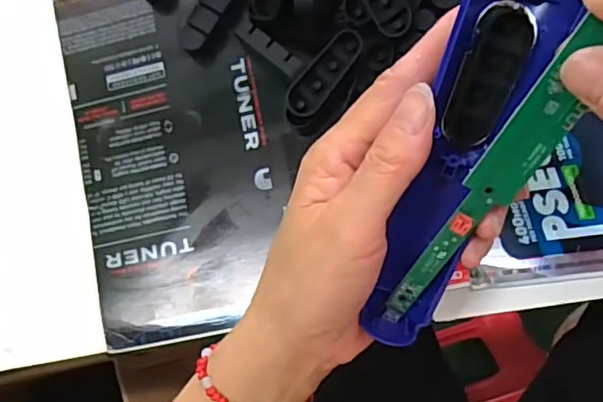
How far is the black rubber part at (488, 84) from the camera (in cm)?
21.5
